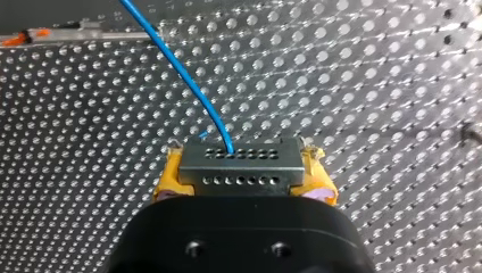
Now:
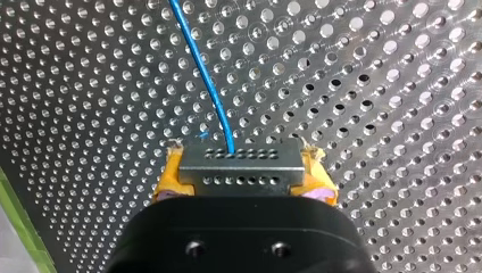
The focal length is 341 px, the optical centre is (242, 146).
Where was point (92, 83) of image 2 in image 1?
[65, 200]
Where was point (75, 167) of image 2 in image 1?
[41, 255]
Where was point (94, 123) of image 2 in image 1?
[62, 226]
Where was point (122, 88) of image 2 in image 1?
[86, 207]
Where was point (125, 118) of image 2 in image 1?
[86, 227]
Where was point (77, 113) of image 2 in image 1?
[50, 217]
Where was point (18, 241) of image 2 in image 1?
out of view
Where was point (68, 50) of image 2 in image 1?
[51, 176]
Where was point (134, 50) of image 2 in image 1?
[99, 185]
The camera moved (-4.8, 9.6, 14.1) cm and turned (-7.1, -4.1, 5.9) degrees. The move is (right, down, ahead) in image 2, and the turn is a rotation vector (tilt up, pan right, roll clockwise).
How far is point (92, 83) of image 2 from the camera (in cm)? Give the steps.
Match in image 1: (65, 200)
Lens distortion: small
Without the rotation = (65, 200) rotated by (7.1, 4.1, -5.9) degrees = (101, 172)
Disparity in y = 172 − 83 = 89 px
Pixels from centre = 172 − 146 = 26 px
Depth = (focal length × move down − pixels from centre × move ahead) / disparity = (341 × 9.6 − 26 × 14.1) / 89 = (3273.6 − 366.6) / 89 = 2907 / 89 = 32.7 cm
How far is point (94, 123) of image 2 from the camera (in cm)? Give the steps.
Match in image 1: (62, 226)
Lens distortion: small
Without the rotation = (62, 226) rotated by (7.1, 4.1, -5.9) degrees = (102, 196)
Disparity in y = 196 − 123 = 73 px
Pixels from centre = 196 − 146 = 50 px
Depth = (focal length × move down − pixels from centre × move ahead) / disparity = (341 × 9.6 − 50 × 14.1) / 73 = (3273.6 − 705) / 73 = 2568.6 / 73 = 35.2 cm
